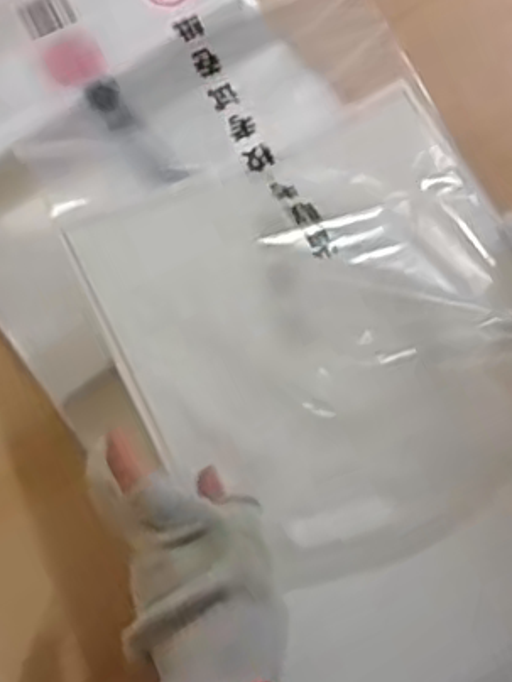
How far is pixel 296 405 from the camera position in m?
0.587

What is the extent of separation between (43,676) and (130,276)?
23.6cm

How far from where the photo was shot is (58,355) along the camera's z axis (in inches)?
26.04

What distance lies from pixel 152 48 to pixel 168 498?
0.342 m

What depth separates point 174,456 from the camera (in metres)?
0.563

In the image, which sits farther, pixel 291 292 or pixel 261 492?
pixel 291 292

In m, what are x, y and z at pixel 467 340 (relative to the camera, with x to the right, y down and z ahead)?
(0.126, 0.000, 0.570)

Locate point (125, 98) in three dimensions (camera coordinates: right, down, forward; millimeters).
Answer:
(-93, -173, 685)

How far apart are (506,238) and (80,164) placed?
0.926ft

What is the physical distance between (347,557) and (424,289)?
16.0cm

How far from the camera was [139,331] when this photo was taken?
1.940ft

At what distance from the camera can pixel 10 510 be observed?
699 mm

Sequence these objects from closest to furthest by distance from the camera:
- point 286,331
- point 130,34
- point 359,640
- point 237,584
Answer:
1. point 237,584
2. point 359,640
3. point 286,331
4. point 130,34

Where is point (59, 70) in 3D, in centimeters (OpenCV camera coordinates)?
(-14.3, -19.9, 70.7)

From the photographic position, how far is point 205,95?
2.219 ft

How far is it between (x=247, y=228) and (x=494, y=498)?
0.234 meters

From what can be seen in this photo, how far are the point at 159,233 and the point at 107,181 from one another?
0.172 feet

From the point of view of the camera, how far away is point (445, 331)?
0.575 metres

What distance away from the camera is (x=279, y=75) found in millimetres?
677

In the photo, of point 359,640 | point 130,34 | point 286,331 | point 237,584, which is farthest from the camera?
point 130,34

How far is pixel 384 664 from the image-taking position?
0.549 m

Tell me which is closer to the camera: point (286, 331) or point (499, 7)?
point (286, 331)

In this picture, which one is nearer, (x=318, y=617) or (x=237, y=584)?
(x=237, y=584)
